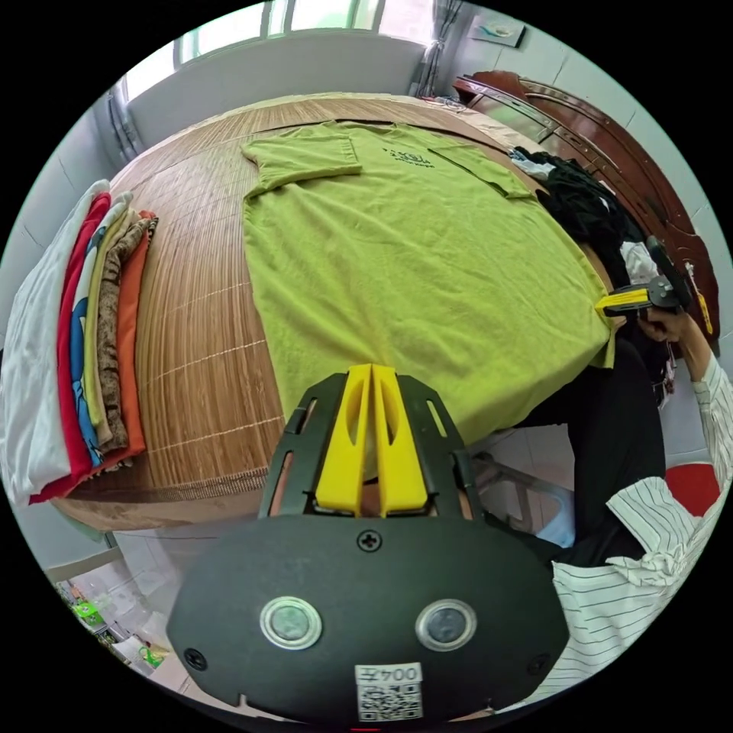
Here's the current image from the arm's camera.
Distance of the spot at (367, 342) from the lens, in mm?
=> About 173 mm from the camera.
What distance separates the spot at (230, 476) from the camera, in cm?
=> I'd estimate 13.2 cm.
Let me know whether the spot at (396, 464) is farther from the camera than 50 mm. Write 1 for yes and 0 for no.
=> 1
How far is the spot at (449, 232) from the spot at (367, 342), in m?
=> That's roughly 0.186 m.
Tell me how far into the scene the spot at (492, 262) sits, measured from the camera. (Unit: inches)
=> That's 8.6 in.
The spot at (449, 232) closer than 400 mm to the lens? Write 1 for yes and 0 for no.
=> 1
